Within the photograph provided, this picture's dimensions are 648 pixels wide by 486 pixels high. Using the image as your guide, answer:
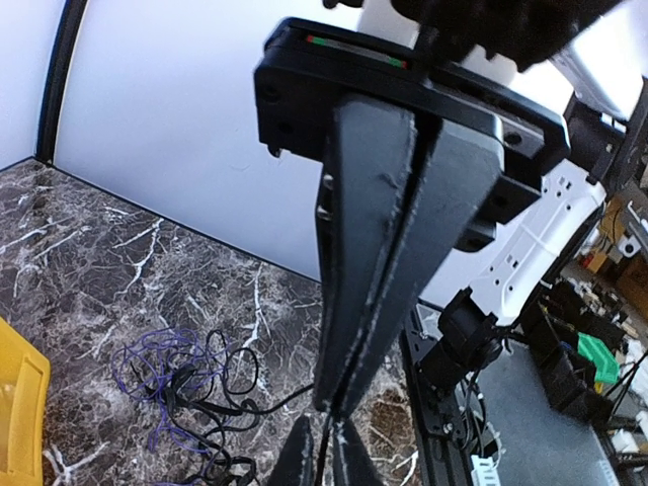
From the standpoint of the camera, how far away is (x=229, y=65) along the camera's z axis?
0.470m

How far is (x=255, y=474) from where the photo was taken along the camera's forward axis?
25.2cm

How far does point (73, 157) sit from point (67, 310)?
403 millimetres

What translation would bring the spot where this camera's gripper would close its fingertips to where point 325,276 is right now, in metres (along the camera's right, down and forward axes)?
(0.001, -0.044, 0.019)

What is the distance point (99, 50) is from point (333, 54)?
600mm

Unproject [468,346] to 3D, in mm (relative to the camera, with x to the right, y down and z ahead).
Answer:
(179, 120, 368)

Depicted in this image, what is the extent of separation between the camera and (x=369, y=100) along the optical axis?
7.9 cm

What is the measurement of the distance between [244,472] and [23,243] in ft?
1.202

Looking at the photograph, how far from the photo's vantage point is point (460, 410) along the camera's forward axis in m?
0.410

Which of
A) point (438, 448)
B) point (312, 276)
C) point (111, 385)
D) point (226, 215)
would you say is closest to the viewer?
point (111, 385)

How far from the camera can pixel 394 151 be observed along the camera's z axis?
0.256 ft

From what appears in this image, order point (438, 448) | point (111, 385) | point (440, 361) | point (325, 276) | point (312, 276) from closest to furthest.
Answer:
point (325, 276) → point (111, 385) → point (438, 448) → point (440, 361) → point (312, 276)

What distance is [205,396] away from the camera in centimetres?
30.0

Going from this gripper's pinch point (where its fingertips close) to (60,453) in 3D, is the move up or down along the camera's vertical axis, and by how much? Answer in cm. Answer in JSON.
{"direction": "down", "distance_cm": 10.8}

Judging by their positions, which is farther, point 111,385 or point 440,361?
point 440,361

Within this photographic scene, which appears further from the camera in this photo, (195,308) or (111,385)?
(195,308)

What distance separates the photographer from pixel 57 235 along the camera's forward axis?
367 millimetres

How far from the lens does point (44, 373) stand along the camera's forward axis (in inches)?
7.98

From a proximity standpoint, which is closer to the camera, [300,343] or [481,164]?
[481,164]

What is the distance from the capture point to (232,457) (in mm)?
258

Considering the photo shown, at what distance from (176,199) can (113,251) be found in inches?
7.80

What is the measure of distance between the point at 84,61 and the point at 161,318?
48.5 centimetres

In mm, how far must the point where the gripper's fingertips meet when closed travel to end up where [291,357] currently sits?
312

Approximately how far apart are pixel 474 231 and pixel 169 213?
1.868 ft

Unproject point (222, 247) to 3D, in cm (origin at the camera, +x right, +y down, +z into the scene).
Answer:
(-14.2, 0.5, 51.7)

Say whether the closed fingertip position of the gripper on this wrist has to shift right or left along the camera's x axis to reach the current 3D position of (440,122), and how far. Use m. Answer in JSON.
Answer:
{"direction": "right", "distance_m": 0.029}

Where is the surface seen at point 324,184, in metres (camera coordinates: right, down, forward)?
(0.003, -0.020, 0.117)
